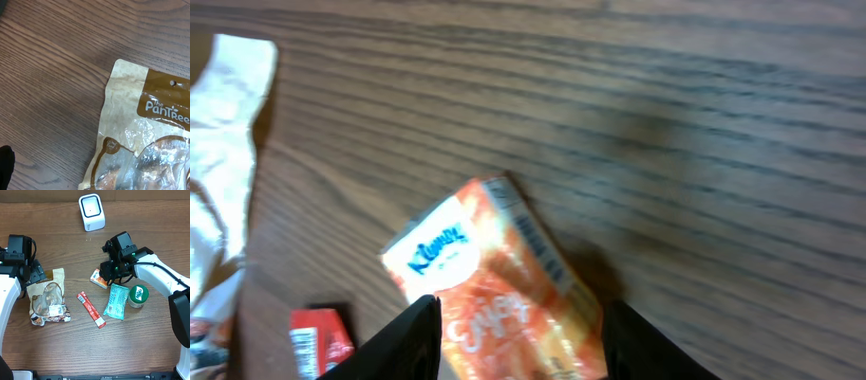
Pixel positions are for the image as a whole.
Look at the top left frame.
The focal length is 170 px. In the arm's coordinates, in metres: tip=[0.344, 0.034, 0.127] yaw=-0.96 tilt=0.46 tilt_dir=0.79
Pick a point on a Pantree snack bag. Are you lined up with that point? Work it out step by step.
Pantree snack bag: at (170, 106)
Spot straight below the gripper: (109, 121)
Error right in the picture ≈ 0.072 m
Error up in the picture ≈ 0.021 m
Picture right, in the arm's axes = (cos(yaw), sin(yaw)) = (cos(-0.96), sin(-0.96)) = (0.574, -0.819)
Picture up, in the arm's axes = (-sin(yaw), cos(yaw)) = (0.819, 0.574)
Move = error right × picture right + error up × picture up = 0.072 × (0.574, -0.819) + 0.021 × (0.819, 0.574) = (0.059, -0.047) m
New position = tip + move = (0.344, 0.034) + (0.059, -0.047) = (0.403, -0.013) m
Length of the move = √(0.059² + (-0.047)²) = 0.075 m
Lined up (within 0.02 m)? 0.075 ≥ 0.02, so no
